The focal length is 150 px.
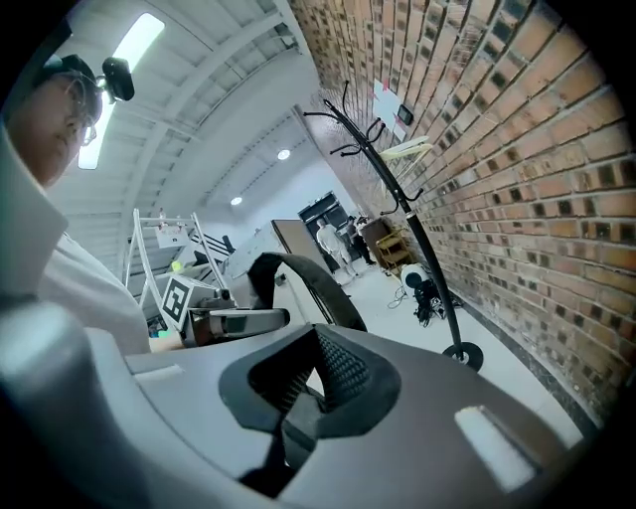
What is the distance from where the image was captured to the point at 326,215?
603.1 centimetres

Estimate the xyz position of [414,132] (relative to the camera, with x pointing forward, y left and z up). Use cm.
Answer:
(57.4, -49.7, 62.3)

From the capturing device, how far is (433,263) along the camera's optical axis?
23.24 inches

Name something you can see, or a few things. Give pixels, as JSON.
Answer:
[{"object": "black strap", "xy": [322, 282]}]

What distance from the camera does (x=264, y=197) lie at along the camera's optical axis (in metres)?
6.20

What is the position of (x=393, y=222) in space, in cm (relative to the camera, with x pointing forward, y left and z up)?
(206.1, -109.3, 45.4)

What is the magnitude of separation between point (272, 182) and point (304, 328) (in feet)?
23.21

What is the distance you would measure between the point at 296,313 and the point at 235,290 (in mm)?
1335

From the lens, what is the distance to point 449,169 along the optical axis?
0.52m

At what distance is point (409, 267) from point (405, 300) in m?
0.45

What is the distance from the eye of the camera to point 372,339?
0.263 ft

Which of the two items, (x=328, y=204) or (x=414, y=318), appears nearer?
(x=414, y=318)

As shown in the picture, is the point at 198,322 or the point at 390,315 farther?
the point at 390,315

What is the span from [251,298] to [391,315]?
5.982 ft

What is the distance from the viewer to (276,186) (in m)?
6.09

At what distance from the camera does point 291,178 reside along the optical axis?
5990 mm

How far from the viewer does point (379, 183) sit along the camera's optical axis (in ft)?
5.59

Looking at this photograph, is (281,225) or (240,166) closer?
(281,225)
